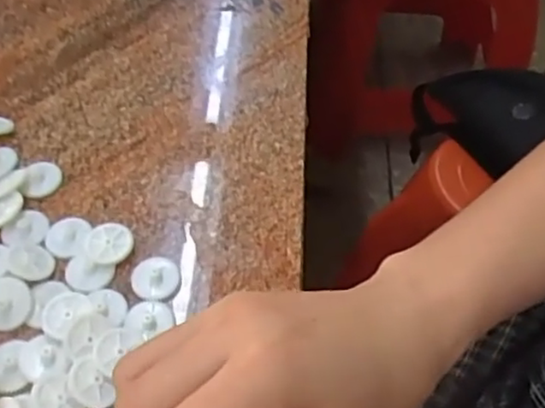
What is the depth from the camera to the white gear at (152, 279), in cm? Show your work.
Edges: (130, 278), (180, 279)
Real size across the line of sight ≈ 2.3 cm
Size in the image = √((180 - 130)² + (279 - 278)²) = 50 px
Focal length ≈ 640 px
Depth = focal length × real size / size in the image = 640 × 2.3 / 50 = 29.4 cm
